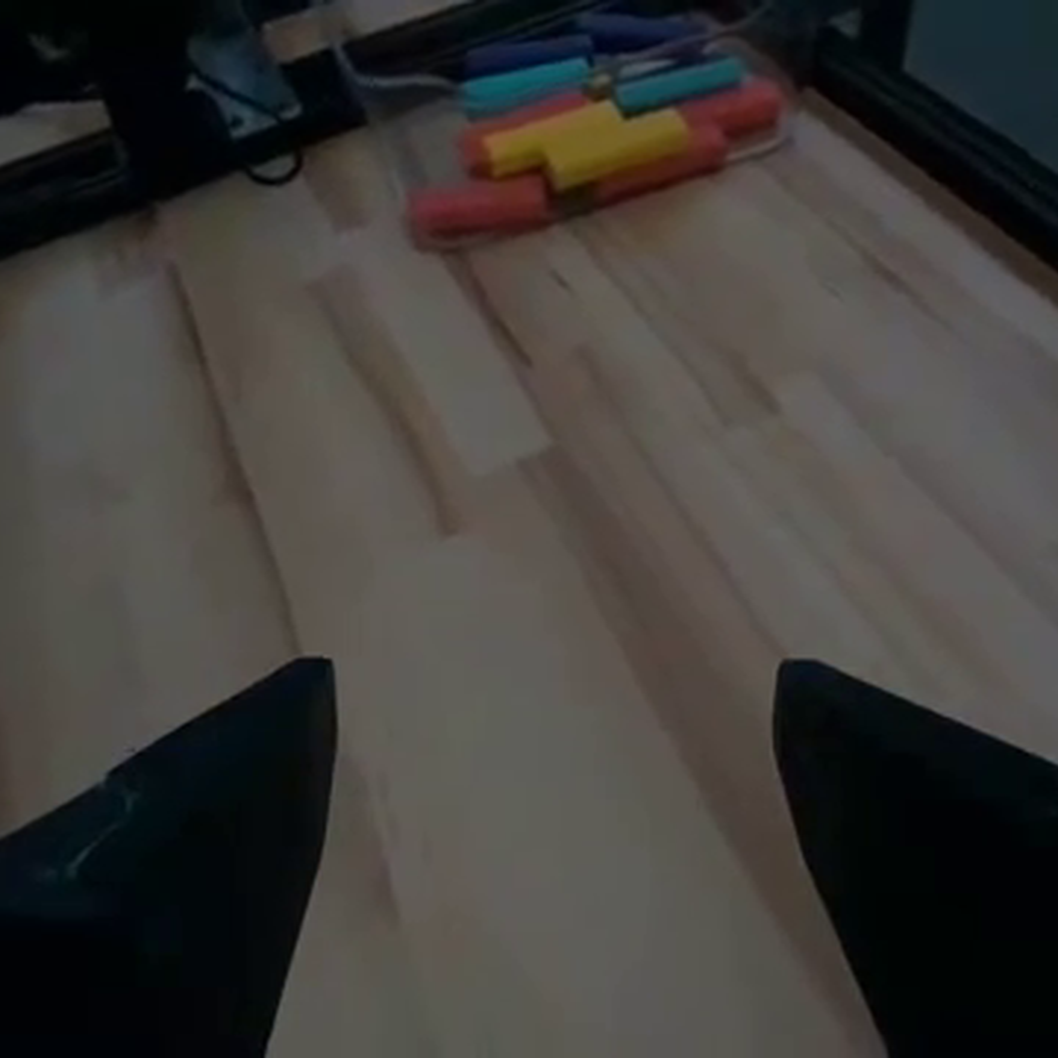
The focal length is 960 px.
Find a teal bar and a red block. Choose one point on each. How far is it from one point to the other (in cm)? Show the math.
Teal bar: pixel (501, 92), depth: about 55.4 cm
Red block: pixel (480, 207), depth: about 52.0 cm
Gap across the image: about 7.9 cm
Depth gap = 55.4 - 52.0 = 3.4 cm
Distance = sqrt(gap across the image^2 + depth gap^2) = sqrt(7.9^2 + 3.4^2) = 8.6 cm
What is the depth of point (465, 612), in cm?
38.6
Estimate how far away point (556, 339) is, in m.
0.471
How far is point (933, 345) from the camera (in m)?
0.433
